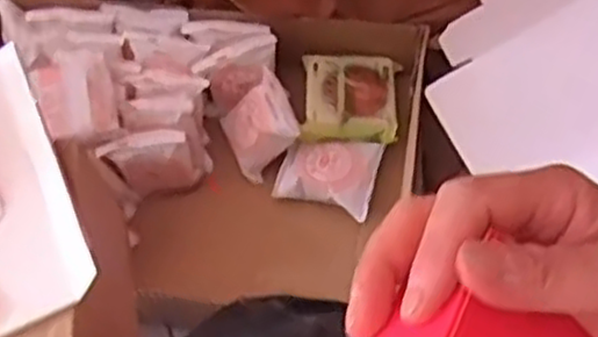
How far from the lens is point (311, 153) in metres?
0.82

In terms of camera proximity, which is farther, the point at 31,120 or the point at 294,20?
the point at 294,20

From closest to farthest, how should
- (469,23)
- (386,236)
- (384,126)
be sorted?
(386,236)
(469,23)
(384,126)

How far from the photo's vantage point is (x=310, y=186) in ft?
2.65

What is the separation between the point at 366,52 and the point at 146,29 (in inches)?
8.80

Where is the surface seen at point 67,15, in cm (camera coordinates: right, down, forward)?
(-23.2, -15.4, 85.7)

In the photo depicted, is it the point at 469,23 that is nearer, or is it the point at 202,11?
the point at 469,23

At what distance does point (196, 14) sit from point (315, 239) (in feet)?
0.83

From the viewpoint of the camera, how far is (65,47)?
860mm

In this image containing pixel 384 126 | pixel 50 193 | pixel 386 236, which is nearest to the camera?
pixel 386 236

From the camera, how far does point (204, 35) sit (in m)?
0.84

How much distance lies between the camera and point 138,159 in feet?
2.61

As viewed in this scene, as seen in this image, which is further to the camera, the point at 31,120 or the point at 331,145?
the point at 331,145

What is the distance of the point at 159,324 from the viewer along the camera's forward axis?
31.19 inches

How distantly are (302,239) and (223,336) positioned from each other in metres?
0.44

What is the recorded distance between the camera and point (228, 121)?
2.815 ft

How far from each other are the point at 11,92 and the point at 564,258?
0.903 feet

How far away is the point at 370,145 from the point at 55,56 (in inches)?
12.80

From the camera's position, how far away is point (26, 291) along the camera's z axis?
36.4cm

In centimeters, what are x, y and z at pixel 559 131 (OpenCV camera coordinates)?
(23.2, -3.3, 72.7)

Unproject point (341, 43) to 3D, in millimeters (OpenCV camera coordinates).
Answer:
(44, -129, 855)

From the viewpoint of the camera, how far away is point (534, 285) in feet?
0.81

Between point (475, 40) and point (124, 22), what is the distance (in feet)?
1.16
